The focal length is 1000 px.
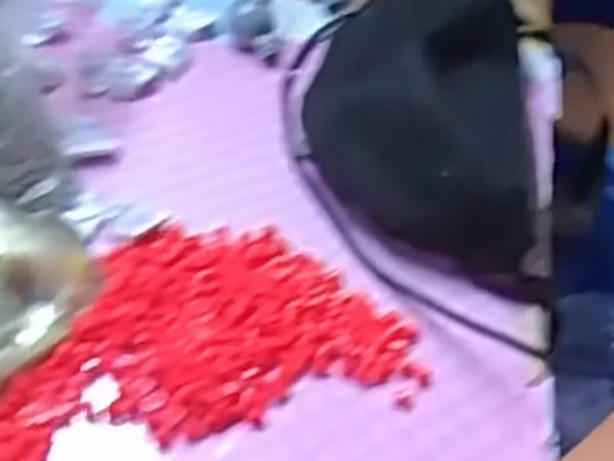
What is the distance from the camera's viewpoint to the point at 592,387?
3.202 ft

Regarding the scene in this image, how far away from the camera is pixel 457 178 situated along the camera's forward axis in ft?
2.18

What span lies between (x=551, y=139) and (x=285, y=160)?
20.2cm

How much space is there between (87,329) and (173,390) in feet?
0.21

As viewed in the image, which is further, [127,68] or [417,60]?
[127,68]

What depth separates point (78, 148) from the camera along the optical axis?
66.7 cm

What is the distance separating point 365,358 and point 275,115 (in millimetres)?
236

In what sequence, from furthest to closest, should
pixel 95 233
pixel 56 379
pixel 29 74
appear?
pixel 29 74 → pixel 95 233 → pixel 56 379

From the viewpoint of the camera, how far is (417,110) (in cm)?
65.7

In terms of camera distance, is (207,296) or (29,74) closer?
(207,296)

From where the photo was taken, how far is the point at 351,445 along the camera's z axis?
51.5 cm

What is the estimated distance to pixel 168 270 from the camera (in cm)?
58.2

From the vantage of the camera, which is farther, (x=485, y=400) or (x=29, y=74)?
(x=29, y=74)

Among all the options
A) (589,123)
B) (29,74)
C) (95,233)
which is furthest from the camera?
(589,123)

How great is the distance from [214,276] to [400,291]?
0.11 metres

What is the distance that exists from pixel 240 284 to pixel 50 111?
0.671 feet

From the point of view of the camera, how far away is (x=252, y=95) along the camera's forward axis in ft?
2.44

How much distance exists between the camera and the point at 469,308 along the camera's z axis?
0.59 metres

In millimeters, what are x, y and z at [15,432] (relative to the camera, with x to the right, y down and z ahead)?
(-141, 98, 502)

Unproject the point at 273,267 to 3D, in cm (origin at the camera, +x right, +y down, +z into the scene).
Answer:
(-1.9, 2.2, 59.5)

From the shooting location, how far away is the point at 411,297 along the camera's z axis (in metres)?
0.59

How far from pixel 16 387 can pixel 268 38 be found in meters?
0.36

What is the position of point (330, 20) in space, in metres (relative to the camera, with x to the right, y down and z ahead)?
(0.020, -0.170, 0.820)
